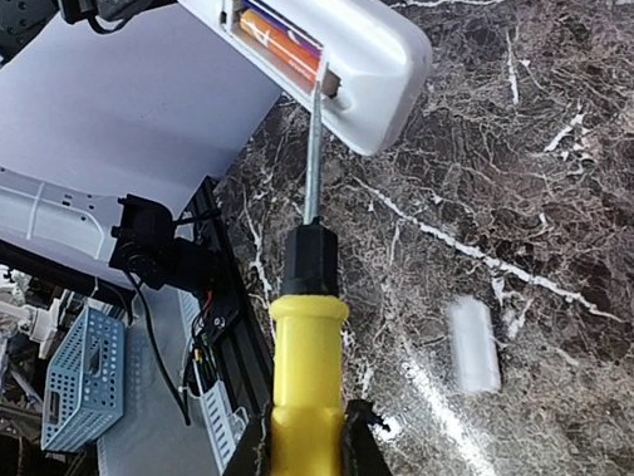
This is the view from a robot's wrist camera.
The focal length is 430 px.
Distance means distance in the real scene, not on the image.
[INFO] distance from pixel (338, 214) to pixel (101, 72): 41.6 centimetres.
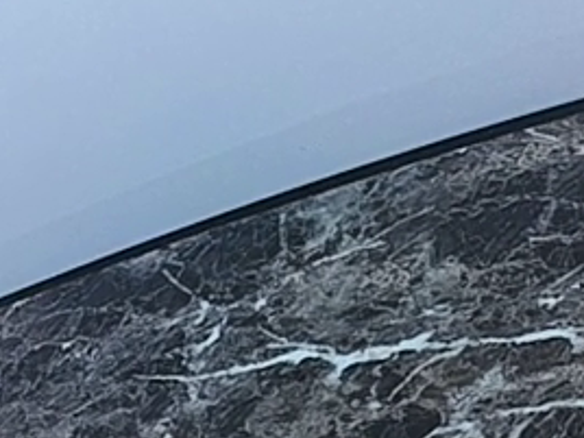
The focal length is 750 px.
[INFO] distance from pixel (310, 286) to pixel (308, 203): 7.5 centimetres.
